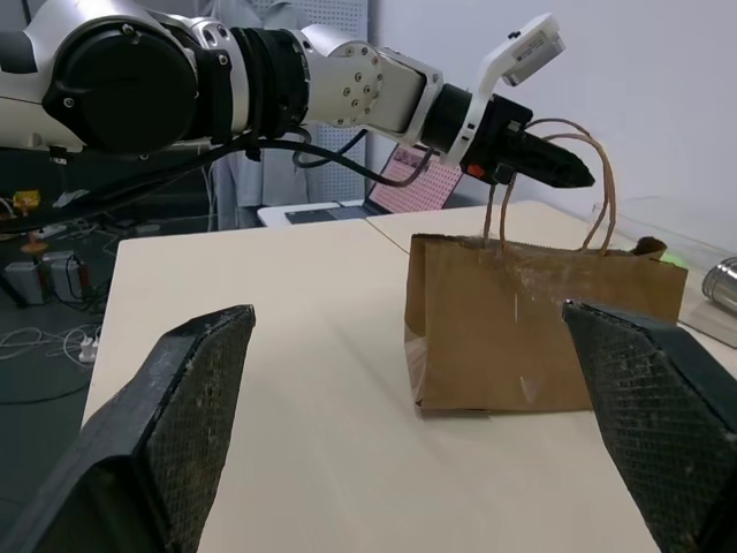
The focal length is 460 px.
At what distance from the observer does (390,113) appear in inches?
13.37

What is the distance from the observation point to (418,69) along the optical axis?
1.088 feet

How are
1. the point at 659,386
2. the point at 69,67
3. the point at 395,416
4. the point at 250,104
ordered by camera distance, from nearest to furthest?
the point at 659,386
the point at 69,67
the point at 250,104
the point at 395,416

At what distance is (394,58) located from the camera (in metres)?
0.324

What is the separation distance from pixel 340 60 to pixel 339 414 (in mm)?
259

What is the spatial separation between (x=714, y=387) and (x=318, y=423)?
31.5 centimetres

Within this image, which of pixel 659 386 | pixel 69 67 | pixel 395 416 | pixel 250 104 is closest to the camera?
pixel 659 386

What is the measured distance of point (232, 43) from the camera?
25.7 centimetres

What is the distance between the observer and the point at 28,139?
21.6 cm

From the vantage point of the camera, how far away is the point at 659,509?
0.229ft

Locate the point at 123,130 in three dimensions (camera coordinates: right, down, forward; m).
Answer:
(-0.116, -0.070, 0.220)

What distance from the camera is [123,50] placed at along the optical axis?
204 mm

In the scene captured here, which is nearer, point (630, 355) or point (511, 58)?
point (630, 355)

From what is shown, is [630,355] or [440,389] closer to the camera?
[630,355]

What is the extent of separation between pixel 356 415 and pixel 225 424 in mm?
290

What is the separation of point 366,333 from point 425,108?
22.8cm

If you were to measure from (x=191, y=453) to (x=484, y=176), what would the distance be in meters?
0.333

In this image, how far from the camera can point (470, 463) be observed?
31.9 centimetres

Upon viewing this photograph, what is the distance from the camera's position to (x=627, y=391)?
0.078 m

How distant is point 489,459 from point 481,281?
0.130m

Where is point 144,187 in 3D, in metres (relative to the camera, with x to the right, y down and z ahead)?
(-0.130, -0.053, 0.271)

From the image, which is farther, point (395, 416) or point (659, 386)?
point (395, 416)

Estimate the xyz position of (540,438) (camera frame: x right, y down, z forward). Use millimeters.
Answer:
(137, 124, 343)
